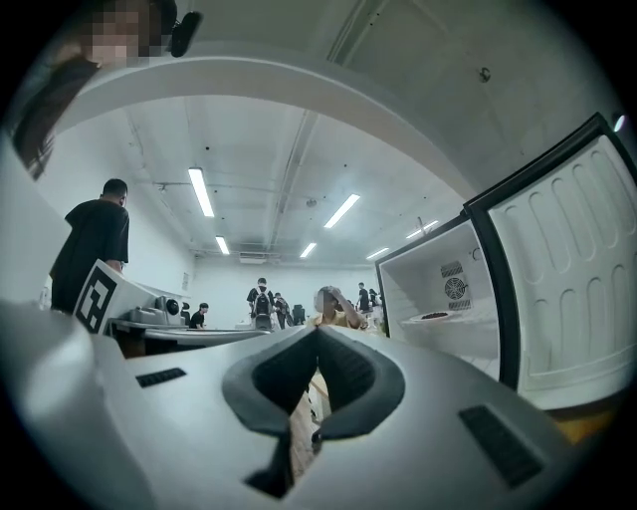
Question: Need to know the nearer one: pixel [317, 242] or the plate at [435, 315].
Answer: The plate at [435, 315]

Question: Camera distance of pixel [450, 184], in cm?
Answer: 137 centimeters

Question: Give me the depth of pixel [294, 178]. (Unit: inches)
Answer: 105 inches

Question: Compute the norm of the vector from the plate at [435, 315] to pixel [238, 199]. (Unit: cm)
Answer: 363 centimeters

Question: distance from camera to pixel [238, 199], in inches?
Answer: 117 inches

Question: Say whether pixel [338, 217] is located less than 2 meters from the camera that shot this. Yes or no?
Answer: No

